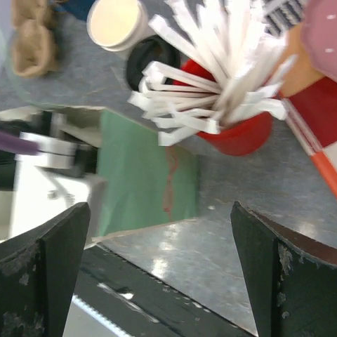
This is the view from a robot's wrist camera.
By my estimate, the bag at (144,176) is 11 in from the camera.
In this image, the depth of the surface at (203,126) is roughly 11 in.
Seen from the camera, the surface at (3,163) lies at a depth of 8 in.
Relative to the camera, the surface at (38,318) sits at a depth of 3 in.
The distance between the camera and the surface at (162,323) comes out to 18 in.
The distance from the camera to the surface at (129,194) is 10 in.
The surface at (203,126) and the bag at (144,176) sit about 3 in from each other.
